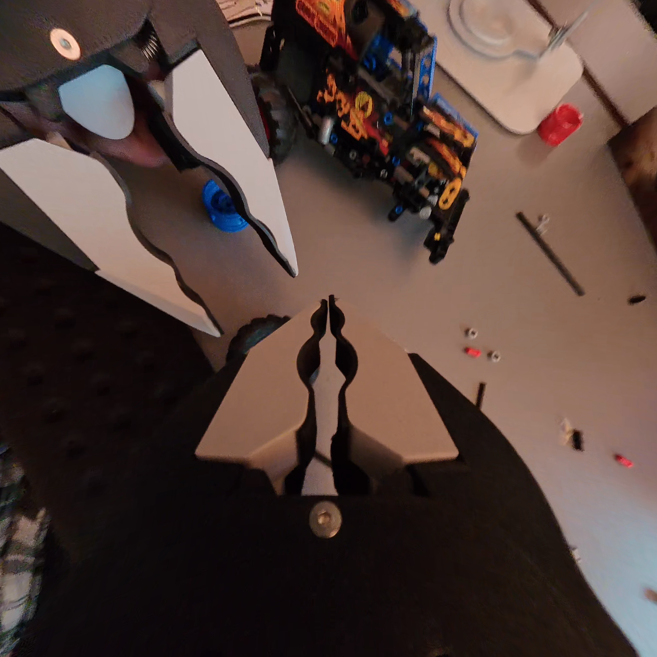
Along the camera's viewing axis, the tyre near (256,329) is 17 centimeters out.
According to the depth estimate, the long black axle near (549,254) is 25 centimeters from the camera.
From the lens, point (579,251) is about 26 centimeters away.
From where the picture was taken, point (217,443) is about 7 centimeters away.
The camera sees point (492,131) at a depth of 27 centimeters.
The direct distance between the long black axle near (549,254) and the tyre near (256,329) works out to 27 centimeters.
